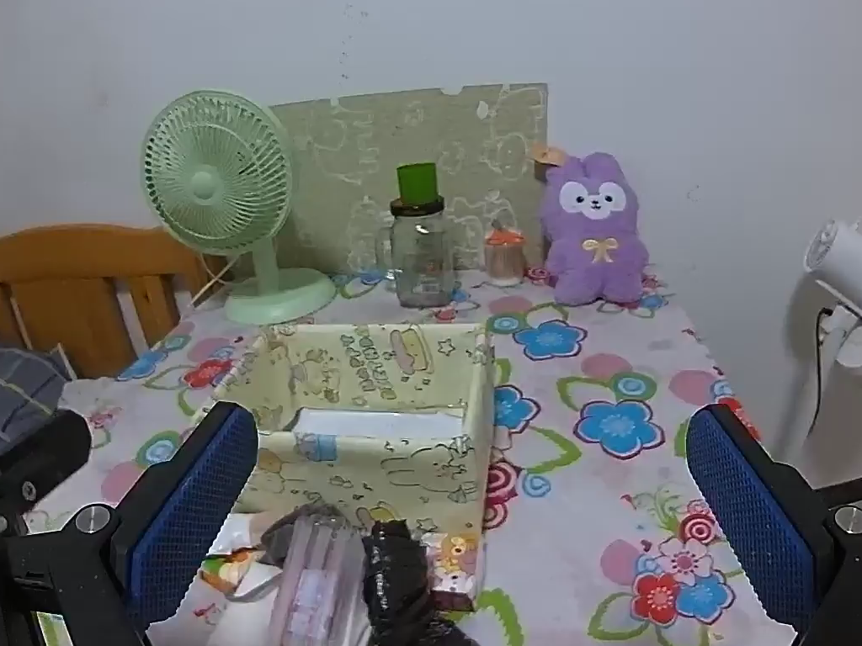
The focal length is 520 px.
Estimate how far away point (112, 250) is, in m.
0.838
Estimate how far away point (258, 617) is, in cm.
23.2
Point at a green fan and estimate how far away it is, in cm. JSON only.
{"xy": [215, 152], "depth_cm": 56.0}
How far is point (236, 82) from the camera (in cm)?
75.6
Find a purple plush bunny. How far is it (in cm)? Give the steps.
Position in the image: (589, 209)
Endpoints: (548, 235), (636, 225)
Size in the image = √((636 − 548)² + (235 − 225)²) = 89 px
Actual size ≈ 12.2 cm
Distance = focal length × actual size / size in the image = 520 × 12.2 / 89 = 71.3 cm
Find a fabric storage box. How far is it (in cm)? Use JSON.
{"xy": [425, 475], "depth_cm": 29.9}
